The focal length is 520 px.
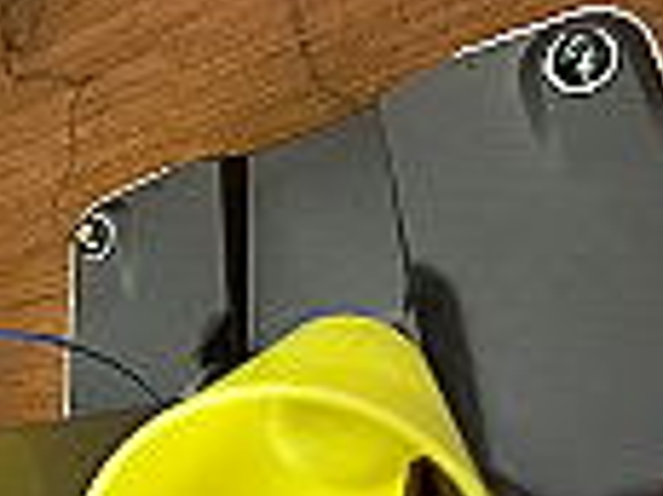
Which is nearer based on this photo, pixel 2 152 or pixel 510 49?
pixel 510 49

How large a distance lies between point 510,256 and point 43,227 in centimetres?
91.7

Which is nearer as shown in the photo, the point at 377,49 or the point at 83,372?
the point at 83,372

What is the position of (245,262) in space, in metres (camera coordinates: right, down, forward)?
(-0.092, 0.016, 0.569)

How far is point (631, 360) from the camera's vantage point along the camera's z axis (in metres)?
0.346

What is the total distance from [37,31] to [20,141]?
0.677 feet

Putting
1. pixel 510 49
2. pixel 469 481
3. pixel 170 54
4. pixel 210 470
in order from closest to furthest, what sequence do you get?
pixel 469 481 → pixel 210 470 → pixel 510 49 → pixel 170 54

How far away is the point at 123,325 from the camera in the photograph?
59.3 centimetres

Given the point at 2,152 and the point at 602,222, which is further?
the point at 2,152

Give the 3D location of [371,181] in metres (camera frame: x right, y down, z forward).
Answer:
(0.042, -0.068, 0.530)

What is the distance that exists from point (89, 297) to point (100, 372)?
9.3cm

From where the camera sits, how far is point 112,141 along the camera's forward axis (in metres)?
0.954

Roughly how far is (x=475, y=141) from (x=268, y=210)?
24.8 cm

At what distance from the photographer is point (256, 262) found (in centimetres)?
57.1

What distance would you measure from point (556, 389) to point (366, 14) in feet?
1.982

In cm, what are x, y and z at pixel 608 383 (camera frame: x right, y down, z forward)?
(19.3, 9.5, 34.9)

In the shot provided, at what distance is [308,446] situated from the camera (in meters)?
0.158

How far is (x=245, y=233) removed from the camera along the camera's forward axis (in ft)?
1.915

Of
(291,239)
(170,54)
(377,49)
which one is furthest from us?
(170,54)

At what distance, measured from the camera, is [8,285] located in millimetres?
1033

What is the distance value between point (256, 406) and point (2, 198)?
1110 millimetres

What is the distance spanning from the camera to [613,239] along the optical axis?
372mm

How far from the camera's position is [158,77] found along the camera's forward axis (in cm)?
92.2
